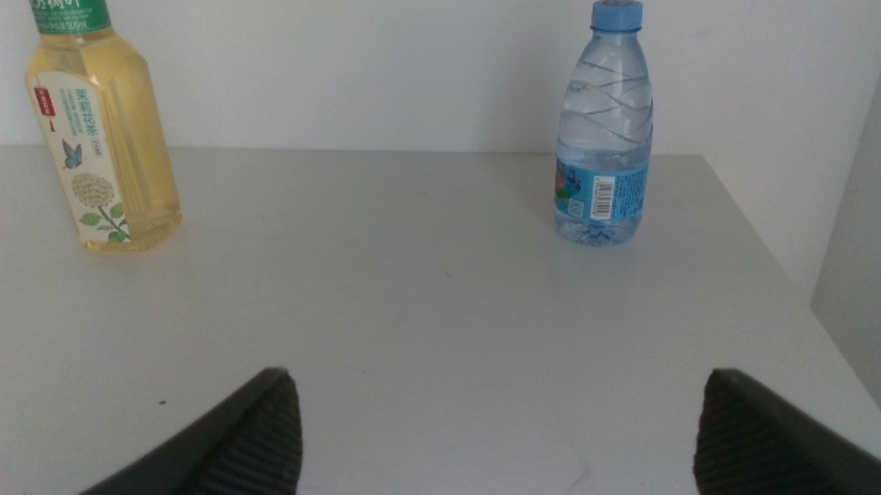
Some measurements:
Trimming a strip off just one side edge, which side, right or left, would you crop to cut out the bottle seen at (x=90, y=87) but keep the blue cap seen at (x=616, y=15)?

Left.

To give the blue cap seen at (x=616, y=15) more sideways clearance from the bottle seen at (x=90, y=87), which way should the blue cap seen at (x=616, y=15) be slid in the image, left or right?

Right.

